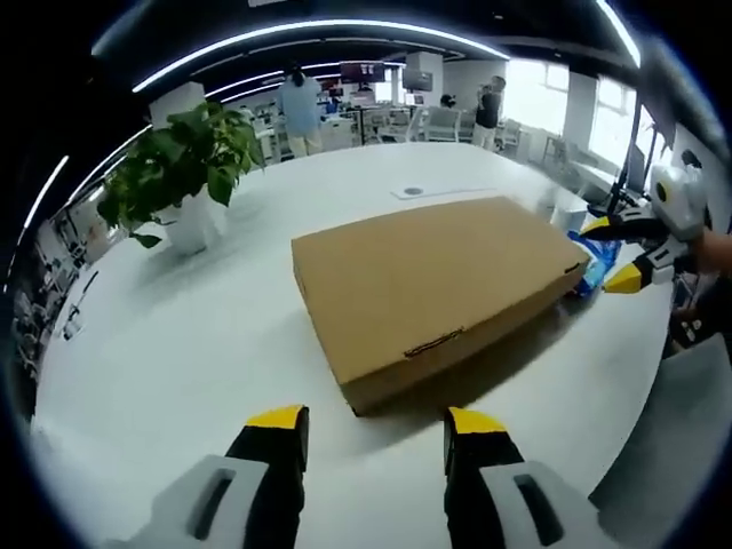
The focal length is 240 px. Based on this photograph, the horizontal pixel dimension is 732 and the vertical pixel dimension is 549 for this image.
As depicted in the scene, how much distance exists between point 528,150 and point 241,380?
503.5 cm

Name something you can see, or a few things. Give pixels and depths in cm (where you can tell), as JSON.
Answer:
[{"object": "shoe box", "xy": [440, 280], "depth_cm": 17.8}, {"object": "white counter", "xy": [195, 343], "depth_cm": 24.6}, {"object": "potted plant", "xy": [183, 166]}]

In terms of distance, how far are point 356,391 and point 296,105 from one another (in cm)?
263.6

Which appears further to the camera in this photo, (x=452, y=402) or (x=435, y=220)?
(x=435, y=220)

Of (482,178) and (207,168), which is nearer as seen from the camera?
(207,168)

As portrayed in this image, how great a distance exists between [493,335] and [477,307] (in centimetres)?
3.5

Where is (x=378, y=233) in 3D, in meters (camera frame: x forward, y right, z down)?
(0.222, 0.000, -0.060)

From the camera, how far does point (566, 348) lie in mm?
224

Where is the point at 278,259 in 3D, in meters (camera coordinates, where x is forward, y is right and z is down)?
(0.354, -0.156, -0.061)

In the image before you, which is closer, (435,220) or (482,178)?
(435,220)

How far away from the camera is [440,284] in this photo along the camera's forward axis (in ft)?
0.575

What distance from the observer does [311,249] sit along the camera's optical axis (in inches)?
8.25

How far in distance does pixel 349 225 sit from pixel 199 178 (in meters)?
0.314

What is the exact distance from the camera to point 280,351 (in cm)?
24.2

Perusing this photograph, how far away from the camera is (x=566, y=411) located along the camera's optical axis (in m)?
0.173

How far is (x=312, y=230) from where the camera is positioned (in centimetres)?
40.6

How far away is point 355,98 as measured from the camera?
7.519ft

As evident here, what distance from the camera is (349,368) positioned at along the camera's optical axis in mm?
132
